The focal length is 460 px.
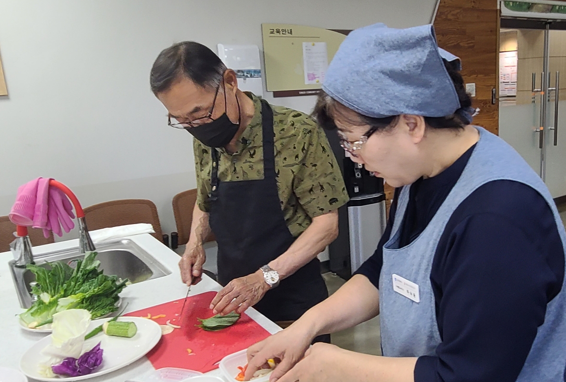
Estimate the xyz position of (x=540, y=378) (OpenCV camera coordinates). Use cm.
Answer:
(43, 31, 76)

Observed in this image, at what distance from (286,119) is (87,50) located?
178 centimetres

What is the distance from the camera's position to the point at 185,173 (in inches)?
124

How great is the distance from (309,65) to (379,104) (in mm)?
2828

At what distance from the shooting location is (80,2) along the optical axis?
8.77 ft

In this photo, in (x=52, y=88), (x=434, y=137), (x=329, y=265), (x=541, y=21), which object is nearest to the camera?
(x=434, y=137)

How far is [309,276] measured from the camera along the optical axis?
62.2 inches

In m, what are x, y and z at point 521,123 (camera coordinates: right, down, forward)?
(2.52, -0.72, 4.84)

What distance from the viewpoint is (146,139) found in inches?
117

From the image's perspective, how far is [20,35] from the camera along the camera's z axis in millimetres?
2561

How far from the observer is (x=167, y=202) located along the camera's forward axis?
123 inches

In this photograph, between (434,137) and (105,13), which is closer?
(434,137)

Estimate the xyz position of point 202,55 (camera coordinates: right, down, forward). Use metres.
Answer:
(-0.24, -0.40, 1.36)

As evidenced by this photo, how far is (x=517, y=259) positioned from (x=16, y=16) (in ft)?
9.22

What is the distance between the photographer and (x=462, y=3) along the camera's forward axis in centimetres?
411

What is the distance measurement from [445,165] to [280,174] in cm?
73

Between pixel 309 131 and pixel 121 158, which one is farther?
pixel 121 158

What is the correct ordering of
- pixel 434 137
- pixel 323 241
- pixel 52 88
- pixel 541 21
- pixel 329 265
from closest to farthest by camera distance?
pixel 434 137, pixel 323 241, pixel 52 88, pixel 329 265, pixel 541 21

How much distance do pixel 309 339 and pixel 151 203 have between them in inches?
82.3

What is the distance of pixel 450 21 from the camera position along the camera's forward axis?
408cm

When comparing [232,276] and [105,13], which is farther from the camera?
[105,13]

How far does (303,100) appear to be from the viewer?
3504mm

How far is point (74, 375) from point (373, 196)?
9.45 feet
